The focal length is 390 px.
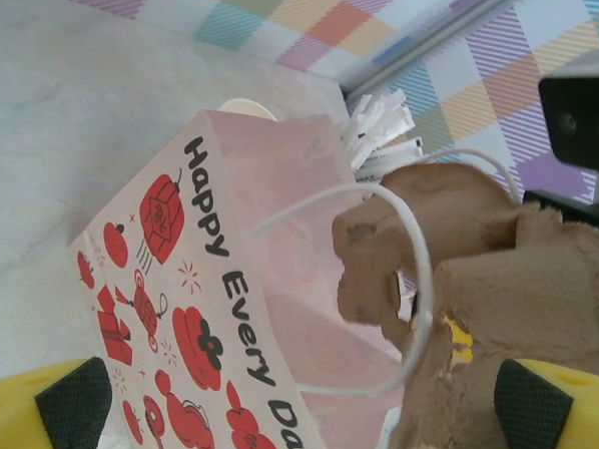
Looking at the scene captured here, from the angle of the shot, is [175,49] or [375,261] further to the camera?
[175,49]

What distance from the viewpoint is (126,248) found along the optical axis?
289mm

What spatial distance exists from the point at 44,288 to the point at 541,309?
1.275 feet

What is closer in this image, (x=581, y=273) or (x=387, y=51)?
(x=581, y=273)

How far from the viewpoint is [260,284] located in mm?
201

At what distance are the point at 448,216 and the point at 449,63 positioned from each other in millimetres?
735

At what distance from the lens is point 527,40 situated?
693 millimetres

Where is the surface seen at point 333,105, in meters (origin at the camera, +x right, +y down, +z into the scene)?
(0.070, -0.247, 0.823)

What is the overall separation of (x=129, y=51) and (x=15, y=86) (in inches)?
6.10

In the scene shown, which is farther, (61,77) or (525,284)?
(61,77)

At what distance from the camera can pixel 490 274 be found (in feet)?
0.413

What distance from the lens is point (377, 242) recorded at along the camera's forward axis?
17.5cm

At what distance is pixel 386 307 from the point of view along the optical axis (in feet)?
0.580

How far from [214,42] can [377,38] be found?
12.45 inches

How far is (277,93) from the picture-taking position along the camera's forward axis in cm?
70.0

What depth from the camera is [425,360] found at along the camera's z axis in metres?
0.124

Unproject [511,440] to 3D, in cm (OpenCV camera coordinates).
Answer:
(4.8, 4.9, 8.8)
